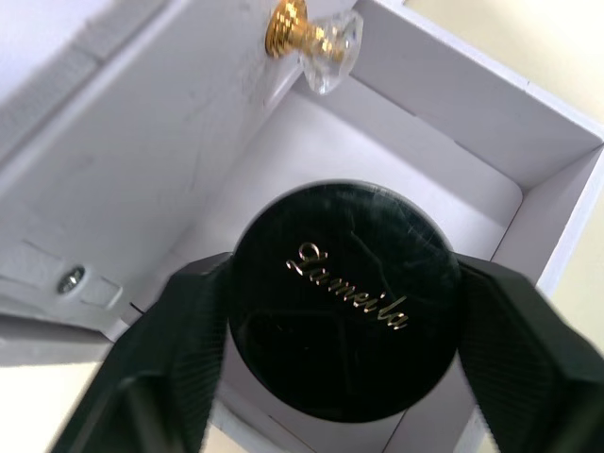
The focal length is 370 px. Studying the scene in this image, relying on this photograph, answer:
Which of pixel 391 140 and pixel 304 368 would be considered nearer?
pixel 304 368

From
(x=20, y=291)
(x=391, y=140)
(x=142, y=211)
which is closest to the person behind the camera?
(x=20, y=291)

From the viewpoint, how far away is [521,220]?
0.477 ft

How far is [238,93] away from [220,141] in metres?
0.014

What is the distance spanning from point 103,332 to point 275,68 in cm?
8.5

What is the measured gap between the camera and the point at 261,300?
7.9 centimetres

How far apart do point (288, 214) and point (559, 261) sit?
3.21 inches

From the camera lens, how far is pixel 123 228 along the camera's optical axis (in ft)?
0.258

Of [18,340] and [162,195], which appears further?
[162,195]

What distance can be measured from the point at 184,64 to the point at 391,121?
0.115 metres

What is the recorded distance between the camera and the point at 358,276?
78mm

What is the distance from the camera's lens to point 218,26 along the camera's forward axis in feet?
0.217

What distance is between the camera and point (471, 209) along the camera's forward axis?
0.153 meters

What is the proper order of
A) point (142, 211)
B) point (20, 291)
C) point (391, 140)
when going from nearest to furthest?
point (20, 291) < point (142, 211) < point (391, 140)

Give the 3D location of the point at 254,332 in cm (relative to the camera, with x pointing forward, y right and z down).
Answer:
(7.9, -1.0, 2.3)

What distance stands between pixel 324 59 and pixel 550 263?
8.4 cm

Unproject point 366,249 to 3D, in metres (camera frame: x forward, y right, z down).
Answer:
(0.078, 0.013, 0.005)

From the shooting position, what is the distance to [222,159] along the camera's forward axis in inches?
4.33

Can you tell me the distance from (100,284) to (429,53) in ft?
0.415

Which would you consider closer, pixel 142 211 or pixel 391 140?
pixel 142 211

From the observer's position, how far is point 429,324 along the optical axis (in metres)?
0.078

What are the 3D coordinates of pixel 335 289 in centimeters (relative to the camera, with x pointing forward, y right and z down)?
(7.8, 0.7, 1.3)

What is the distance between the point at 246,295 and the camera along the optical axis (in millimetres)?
80
